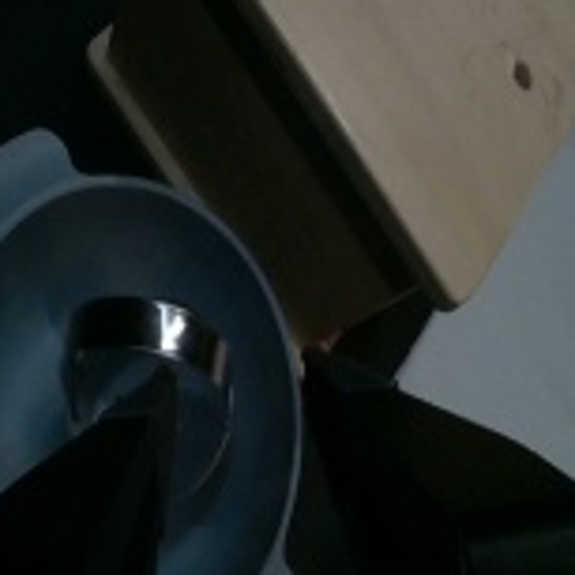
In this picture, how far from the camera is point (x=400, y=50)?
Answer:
17.6 centimeters.
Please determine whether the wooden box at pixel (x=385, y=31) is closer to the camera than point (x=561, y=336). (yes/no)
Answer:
Yes.
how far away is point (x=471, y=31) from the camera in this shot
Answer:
19.1 centimeters.
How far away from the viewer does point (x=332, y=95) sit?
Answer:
16.3 centimeters.
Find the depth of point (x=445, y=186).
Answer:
17.4 centimeters.
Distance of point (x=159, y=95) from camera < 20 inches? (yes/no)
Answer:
Yes.
